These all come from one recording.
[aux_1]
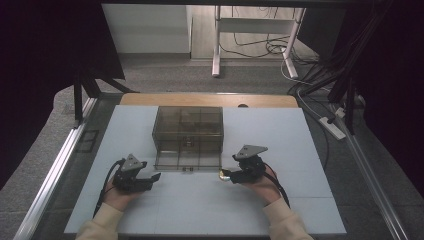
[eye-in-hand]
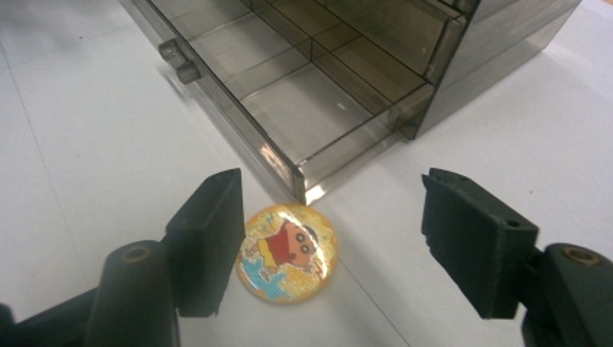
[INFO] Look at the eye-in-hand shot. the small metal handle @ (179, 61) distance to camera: 18 cm
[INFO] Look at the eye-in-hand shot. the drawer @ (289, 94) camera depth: 19 cm
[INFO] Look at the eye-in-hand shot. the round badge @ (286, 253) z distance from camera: 13 cm
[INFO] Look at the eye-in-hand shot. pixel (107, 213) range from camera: 15 cm
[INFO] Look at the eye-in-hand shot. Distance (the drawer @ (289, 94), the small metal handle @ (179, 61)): 7 cm
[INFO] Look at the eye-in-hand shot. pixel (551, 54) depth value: 21 cm
